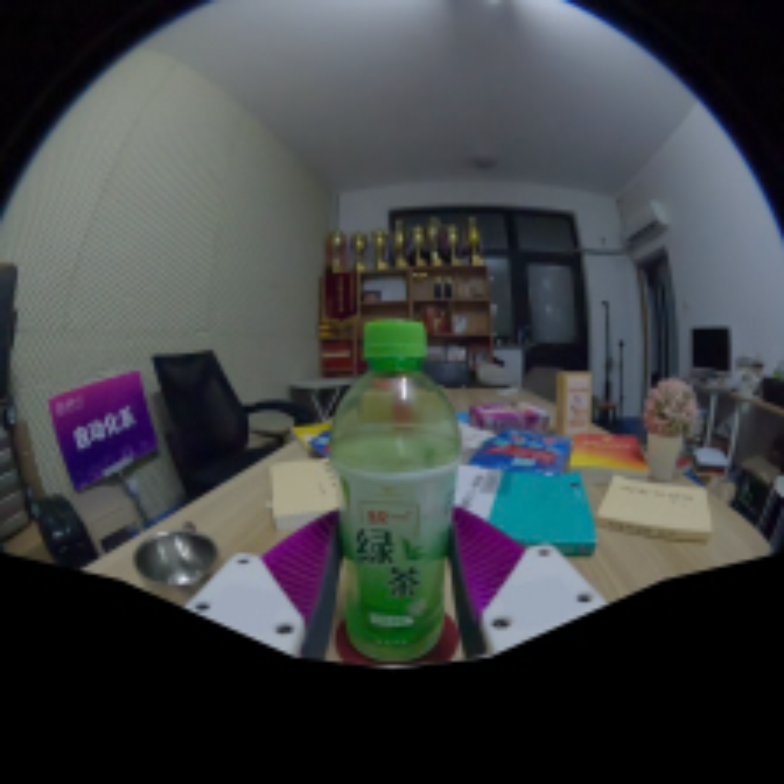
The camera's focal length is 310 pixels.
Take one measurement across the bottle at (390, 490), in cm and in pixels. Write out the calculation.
Real span ≈ 4.3 cm
Endpoints: (341, 490), (453, 490)
Span in the image = 453 - 341 = 112 px
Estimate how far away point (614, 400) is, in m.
3.158
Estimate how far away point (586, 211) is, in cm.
289.5
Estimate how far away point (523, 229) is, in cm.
318.4
